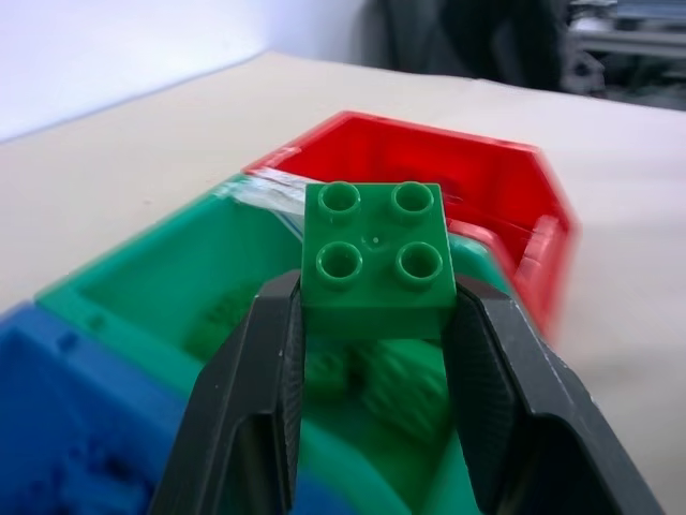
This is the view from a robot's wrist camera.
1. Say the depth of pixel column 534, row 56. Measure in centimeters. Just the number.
85.0
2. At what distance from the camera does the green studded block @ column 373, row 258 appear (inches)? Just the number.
3.7
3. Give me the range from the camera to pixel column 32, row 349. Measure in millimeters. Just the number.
146
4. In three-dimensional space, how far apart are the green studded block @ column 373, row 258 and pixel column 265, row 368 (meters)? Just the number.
0.038
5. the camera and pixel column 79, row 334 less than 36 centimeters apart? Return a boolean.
true
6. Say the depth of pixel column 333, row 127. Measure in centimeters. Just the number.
30.2
